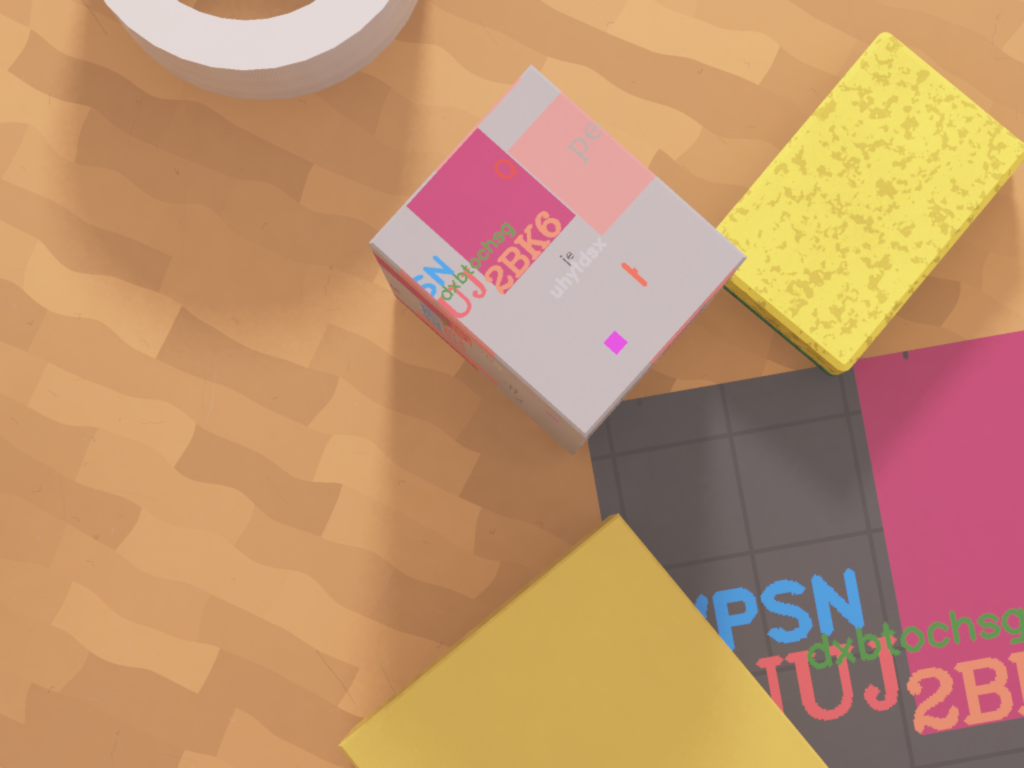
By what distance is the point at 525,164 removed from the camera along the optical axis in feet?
1.96

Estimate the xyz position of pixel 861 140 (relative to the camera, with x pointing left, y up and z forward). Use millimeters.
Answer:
(-105, 73, 705)

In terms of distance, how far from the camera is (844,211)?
703 mm

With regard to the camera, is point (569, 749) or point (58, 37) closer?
point (569, 749)

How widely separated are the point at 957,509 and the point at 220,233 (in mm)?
243

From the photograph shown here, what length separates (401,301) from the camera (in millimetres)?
724

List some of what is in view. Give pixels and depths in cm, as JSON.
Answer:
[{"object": "box", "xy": [552, 259], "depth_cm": 59.6}]

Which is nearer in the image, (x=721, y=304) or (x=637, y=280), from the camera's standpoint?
(x=637, y=280)

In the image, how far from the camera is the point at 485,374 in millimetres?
709

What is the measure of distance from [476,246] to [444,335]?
0.346 feet

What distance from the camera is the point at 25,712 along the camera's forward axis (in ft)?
2.36

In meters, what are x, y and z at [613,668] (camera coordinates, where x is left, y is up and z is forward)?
(-0.028, -0.080, 0.658)

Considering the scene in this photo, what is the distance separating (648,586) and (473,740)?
0.214 ft

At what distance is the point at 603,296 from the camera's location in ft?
1.95

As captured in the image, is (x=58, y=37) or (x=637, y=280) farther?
(x=58, y=37)

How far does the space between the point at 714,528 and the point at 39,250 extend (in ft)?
0.74

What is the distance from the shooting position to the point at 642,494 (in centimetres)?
72.4

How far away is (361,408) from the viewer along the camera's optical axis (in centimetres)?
72.6
